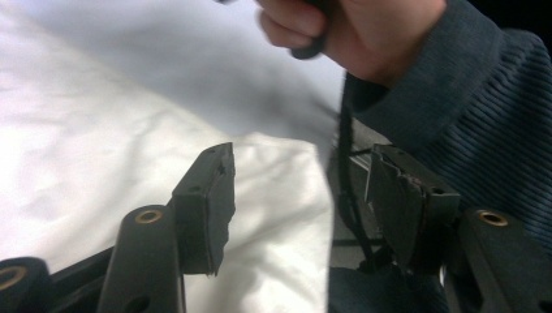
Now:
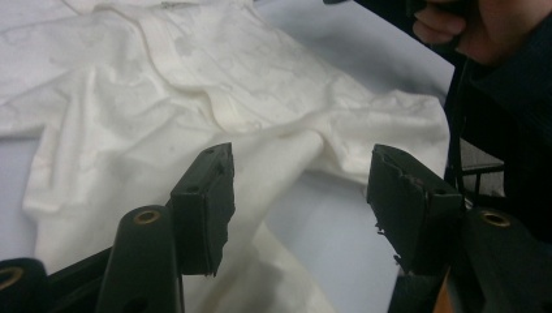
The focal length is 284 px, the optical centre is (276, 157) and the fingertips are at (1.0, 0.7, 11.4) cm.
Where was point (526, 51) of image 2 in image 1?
[413, 78]
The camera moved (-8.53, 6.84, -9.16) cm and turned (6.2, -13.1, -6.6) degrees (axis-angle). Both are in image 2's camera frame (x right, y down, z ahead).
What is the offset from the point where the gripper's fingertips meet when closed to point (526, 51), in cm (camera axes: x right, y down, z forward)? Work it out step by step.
In image 1: (413, 78)
Lens distortion: small
Corrected for the turn = (413, 78) rotated by (-6.2, 13.1, 6.6) degrees = (508, 123)
Parallax in y = 123 − 51 = 72 px
Pixels from centre = 123 − 157 = -34 px
Depth = (focal length × move down − pixels from centre × move ahead) / parallax = (284 × 6.84 − (-34) × (-9.16)) / 72 = (1942.56 − 311.44) / 72 = 1631.12 / 72 = 22.7 cm
Right of the camera ≈ 20.3 cm
Down from the camera ≈ -8.5 cm
From the fingertips = (right, down, depth) − fingertips = (20.3, -8.5, 22.7) − (1.0, 0.7, 11.4) = (19.3, -9.2, 11.3) cm
Would closing now pinch that exact spot? no
